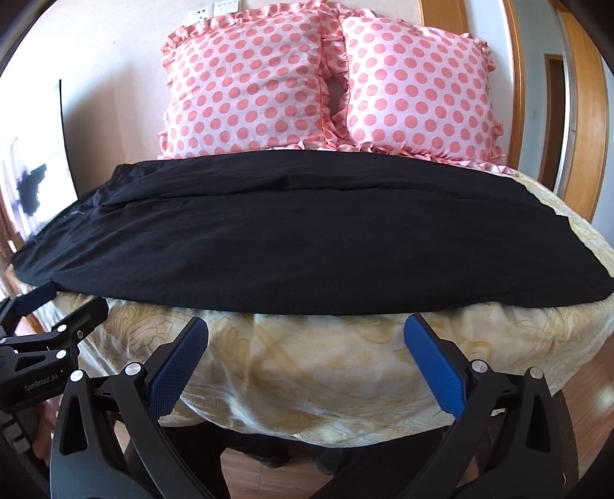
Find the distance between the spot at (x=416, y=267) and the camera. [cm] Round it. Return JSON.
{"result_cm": 14}

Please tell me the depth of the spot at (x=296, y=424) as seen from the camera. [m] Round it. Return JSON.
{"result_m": 0.15}

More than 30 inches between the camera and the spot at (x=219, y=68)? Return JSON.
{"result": false}

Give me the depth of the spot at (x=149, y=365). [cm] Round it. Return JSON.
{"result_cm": 6}

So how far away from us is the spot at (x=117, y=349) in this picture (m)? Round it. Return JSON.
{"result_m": 0.11}

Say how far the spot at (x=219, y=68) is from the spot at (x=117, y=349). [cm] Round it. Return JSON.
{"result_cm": 60}

